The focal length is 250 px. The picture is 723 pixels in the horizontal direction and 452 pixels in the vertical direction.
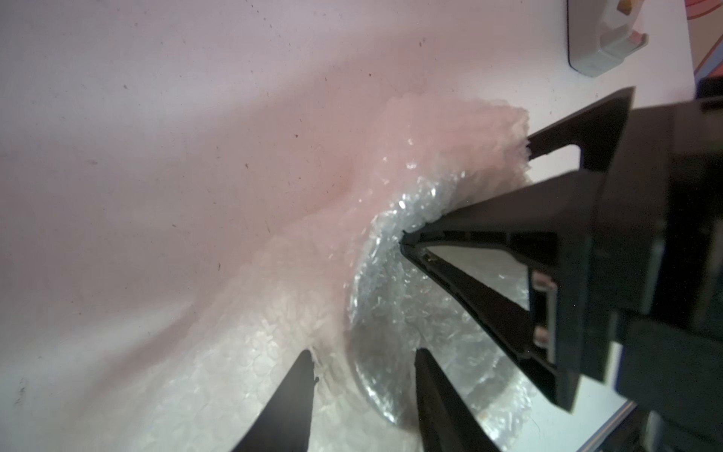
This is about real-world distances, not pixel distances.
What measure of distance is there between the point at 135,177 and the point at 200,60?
6.9 cm

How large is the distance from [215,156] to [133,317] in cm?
8.9

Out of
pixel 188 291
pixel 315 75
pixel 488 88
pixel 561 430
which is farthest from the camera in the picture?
pixel 561 430

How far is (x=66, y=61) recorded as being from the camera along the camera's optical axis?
0.120 m

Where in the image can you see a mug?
[367,387]

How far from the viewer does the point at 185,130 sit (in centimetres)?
13.8

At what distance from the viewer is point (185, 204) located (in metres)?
0.138

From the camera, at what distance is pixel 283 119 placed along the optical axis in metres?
0.157

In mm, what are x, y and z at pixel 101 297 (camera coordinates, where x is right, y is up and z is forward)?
(-130, -35, 125)

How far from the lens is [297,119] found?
16.0 cm

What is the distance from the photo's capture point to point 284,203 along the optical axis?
0.157 metres

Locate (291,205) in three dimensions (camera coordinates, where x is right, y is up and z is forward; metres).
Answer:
(-0.044, 0.010, 0.158)

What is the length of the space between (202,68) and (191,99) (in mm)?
18

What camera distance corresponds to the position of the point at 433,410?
0.236ft

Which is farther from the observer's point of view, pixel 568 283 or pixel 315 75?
pixel 315 75

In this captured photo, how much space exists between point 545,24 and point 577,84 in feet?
0.224

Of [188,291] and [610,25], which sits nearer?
[188,291]

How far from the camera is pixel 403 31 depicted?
0.189 metres
